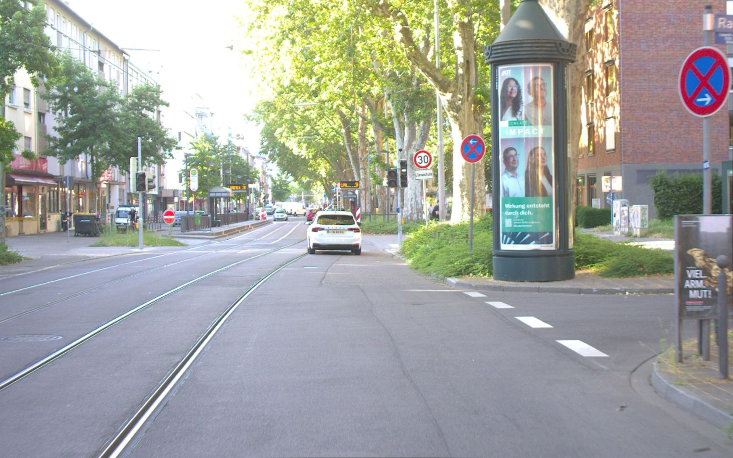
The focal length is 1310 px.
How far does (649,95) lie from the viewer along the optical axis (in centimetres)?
6925

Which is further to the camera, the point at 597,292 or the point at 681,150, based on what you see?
the point at 681,150

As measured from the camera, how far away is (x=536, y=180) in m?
24.0

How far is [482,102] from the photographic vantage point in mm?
42328

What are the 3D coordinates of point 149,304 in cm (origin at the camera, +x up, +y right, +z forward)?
(-124, -335, 2042)

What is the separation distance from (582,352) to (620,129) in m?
60.2

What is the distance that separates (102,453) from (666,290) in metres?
15.4

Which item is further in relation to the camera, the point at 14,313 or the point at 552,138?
the point at 552,138

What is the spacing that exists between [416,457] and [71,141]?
69.0 m

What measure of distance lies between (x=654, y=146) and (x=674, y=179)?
826 centimetres

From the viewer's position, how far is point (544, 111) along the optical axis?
78.4 feet

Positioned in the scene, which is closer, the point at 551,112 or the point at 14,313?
the point at 14,313

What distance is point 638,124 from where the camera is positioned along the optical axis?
69179mm

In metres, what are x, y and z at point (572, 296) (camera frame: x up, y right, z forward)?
(-1.17, 3.40, 21.32)

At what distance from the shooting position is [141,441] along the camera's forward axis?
27.6ft

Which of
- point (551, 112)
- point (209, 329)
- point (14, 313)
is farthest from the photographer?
point (551, 112)

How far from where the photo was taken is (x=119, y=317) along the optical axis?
18.2 meters

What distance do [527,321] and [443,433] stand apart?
8.14 meters

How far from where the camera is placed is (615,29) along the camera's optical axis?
72.3 meters

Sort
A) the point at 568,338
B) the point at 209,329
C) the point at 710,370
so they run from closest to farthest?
the point at 710,370
the point at 568,338
the point at 209,329

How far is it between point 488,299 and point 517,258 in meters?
3.52

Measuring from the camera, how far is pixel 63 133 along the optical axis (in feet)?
243

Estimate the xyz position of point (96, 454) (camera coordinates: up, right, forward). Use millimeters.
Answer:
(-1398, -1634, 7985)
